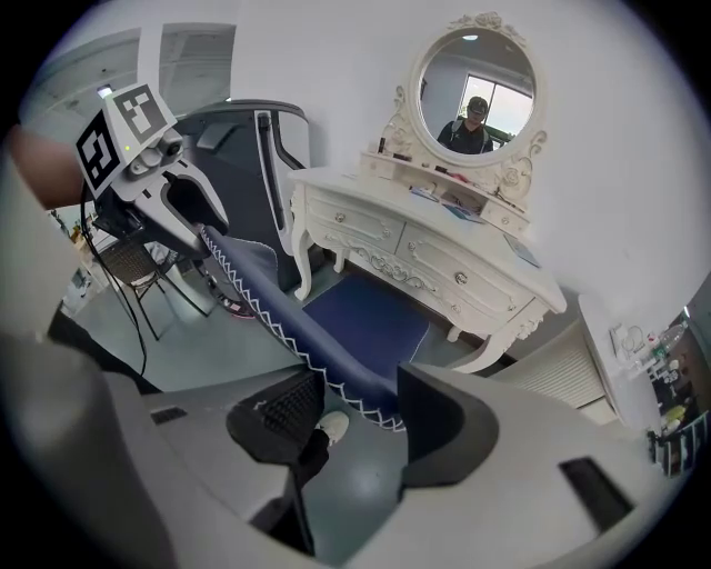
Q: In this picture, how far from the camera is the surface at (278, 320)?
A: ~9.1 centimetres
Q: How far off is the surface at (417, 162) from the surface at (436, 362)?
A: ~107.4 centimetres
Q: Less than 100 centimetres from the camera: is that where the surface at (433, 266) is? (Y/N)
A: Y
